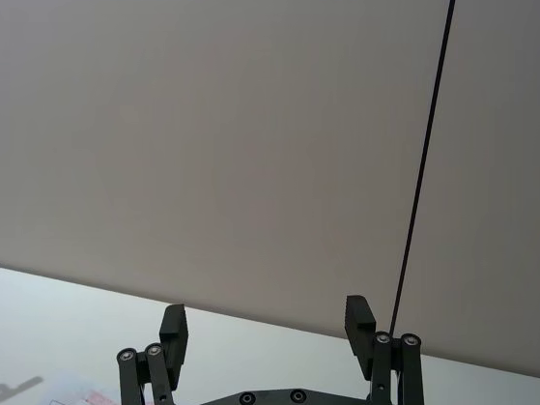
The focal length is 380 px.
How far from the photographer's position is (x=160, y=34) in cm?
44.0

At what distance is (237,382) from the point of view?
0.398 meters

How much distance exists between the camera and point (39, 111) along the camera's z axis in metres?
0.501

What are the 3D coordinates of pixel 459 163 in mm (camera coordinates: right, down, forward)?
(199, -40, 405)

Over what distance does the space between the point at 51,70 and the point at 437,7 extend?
0.456 metres

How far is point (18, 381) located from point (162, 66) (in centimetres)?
37.9

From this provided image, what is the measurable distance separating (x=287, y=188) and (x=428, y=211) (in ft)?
0.522

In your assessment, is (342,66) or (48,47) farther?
(48,47)

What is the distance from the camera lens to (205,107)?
449mm

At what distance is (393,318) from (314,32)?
34.1 centimetres

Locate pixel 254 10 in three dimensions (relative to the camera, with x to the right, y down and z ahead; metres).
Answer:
(-0.017, -0.207, 0.412)

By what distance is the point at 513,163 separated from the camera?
0.394 meters

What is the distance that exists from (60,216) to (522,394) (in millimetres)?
622

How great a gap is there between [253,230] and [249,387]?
0.588 feet

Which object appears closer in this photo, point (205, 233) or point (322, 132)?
point (322, 132)

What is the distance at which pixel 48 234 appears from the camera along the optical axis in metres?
0.549

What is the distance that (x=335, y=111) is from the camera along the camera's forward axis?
0.419 m

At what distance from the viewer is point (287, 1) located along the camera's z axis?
1.319 ft

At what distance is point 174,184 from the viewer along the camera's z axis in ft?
1.584

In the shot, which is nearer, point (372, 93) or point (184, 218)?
point (372, 93)

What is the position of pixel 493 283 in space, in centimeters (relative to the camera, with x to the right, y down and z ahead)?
(24.9, 9.1, 42.6)
